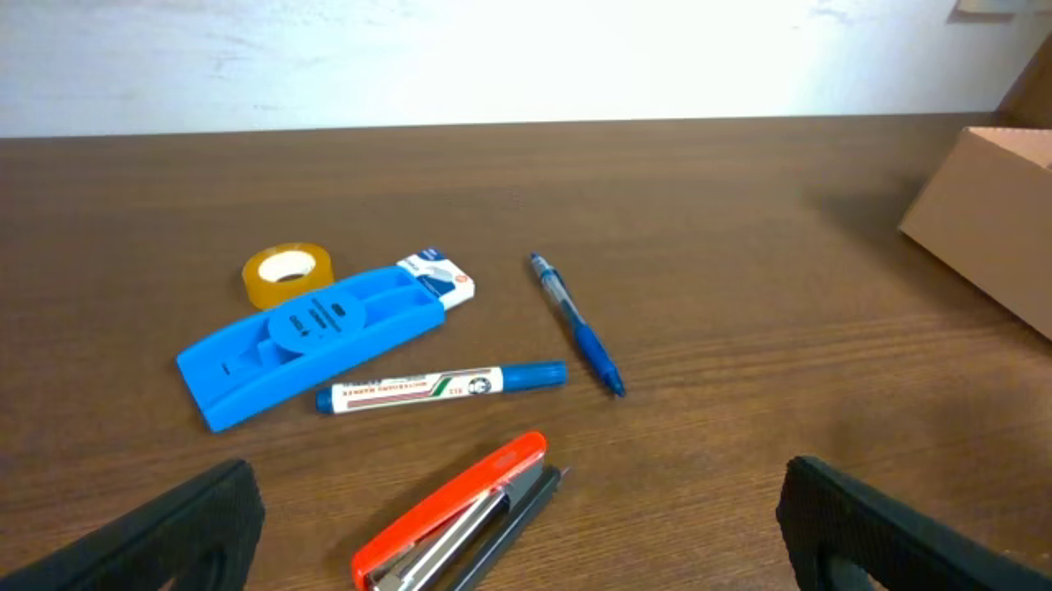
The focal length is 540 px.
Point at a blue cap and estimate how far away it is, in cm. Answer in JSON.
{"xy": [528, 376], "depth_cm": 31.0}
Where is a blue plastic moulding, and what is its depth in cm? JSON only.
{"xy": [298, 343], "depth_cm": 29.2}
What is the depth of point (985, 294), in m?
0.44
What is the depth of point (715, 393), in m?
0.33
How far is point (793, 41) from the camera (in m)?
0.68
